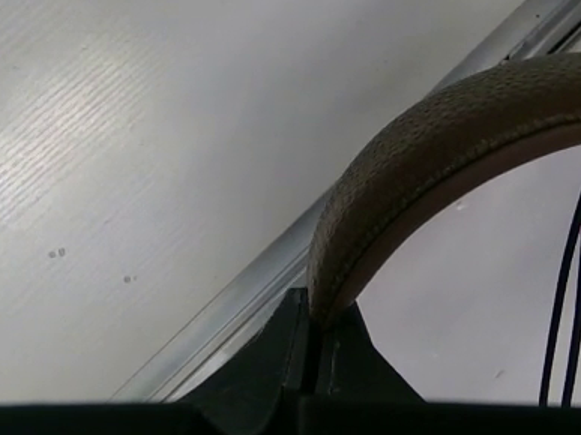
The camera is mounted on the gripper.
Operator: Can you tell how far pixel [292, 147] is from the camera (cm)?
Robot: 35.8 cm
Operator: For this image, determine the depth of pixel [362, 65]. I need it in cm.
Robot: 35.6 cm
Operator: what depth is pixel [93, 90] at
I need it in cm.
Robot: 33.1 cm
